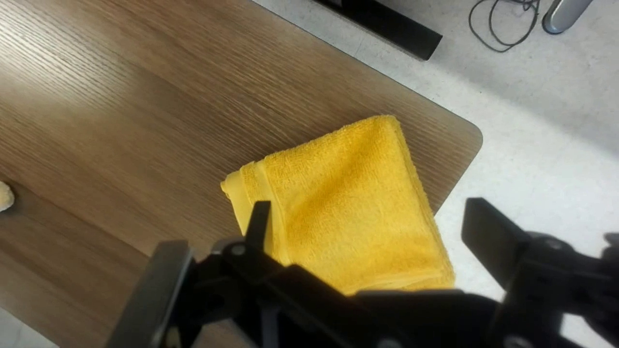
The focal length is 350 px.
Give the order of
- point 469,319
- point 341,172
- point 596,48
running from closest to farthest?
point 469,319, point 341,172, point 596,48

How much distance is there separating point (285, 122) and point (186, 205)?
0.454 ft

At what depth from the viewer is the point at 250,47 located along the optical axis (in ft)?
1.150

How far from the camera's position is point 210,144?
369mm

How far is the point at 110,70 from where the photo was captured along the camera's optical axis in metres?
0.374

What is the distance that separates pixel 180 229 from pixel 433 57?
2.932 feet

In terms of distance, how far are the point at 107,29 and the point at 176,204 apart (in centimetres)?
19.5

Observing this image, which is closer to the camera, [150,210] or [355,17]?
[150,210]

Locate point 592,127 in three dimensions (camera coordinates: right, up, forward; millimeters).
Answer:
(779, 131, 978)

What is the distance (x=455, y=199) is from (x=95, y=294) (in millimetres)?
953

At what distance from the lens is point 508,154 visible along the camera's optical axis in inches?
40.29

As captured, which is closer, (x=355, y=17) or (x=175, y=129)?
(x=175, y=129)

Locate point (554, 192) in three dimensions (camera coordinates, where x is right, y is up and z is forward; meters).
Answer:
(0.703, -0.051, 1.018)

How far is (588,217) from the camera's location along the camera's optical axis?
101.1 cm

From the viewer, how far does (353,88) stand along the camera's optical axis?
0.341m

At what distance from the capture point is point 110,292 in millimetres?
404

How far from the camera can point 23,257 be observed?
0.416m

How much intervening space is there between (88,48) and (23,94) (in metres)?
0.095

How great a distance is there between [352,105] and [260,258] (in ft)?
0.846

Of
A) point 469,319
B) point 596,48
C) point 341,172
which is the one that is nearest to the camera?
point 469,319

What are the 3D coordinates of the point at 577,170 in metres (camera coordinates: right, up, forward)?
(0.755, 0.011, 0.999)

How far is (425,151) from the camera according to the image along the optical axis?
340mm
